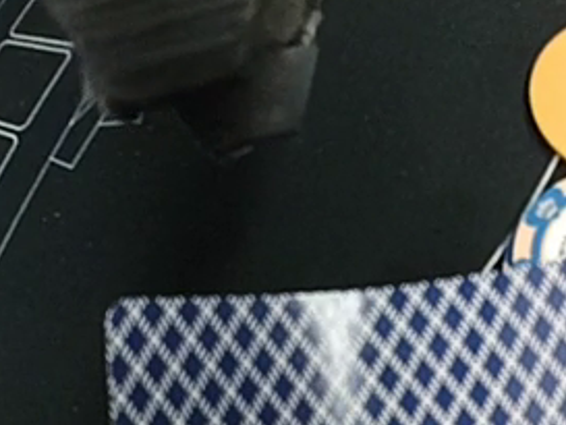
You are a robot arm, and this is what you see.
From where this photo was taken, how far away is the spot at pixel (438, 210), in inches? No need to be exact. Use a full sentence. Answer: The distance from the camera to the spot at pixel (438, 210) is 6 in.
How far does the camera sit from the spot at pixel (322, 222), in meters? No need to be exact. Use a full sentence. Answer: The spot at pixel (322, 222) has a depth from the camera of 0.17 m.
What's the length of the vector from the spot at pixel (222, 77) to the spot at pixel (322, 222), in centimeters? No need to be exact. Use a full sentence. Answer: Measured in 3D, the distance from the spot at pixel (222, 77) to the spot at pixel (322, 222) is 11 cm.
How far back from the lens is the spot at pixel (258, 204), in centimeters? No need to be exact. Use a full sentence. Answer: Seen from the camera, the spot at pixel (258, 204) lies at a depth of 18 cm.
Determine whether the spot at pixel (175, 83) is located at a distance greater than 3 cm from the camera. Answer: yes
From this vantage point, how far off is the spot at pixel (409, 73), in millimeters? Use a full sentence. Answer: The camera sees the spot at pixel (409, 73) at a depth of 178 mm.
